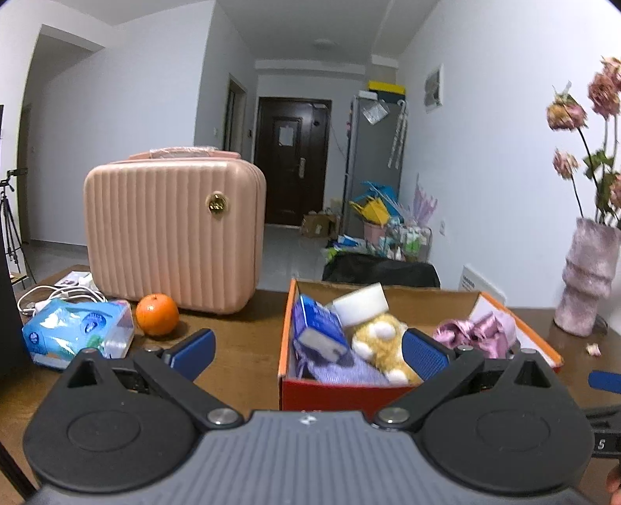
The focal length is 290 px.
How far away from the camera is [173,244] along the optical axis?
0.40 m

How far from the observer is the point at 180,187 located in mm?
372

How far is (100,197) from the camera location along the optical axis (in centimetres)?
37.2

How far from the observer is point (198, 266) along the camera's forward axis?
40.3cm

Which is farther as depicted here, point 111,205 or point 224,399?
point 111,205

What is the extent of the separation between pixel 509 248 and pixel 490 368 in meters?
1.22

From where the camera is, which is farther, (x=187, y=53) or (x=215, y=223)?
(x=187, y=53)

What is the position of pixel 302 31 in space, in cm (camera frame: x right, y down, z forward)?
(-9.8, -270.1, 284.4)

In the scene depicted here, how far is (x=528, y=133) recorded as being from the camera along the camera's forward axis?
866mm

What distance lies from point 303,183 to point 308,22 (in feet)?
8.46

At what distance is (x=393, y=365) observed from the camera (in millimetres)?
284

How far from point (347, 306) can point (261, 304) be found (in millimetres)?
221

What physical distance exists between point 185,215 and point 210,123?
109.31 inches

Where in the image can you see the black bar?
[609,444]

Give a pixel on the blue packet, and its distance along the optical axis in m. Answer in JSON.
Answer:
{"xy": [317, 330], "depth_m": 0.273}

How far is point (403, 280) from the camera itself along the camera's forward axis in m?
1.17

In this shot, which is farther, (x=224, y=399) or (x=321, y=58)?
(x=321, y=58)

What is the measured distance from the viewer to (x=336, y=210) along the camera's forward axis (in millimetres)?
4578

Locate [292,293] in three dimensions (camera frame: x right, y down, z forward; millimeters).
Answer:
(-24, 54, 383)

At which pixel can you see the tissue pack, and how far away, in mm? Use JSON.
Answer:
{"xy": [78, 330], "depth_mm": 253}
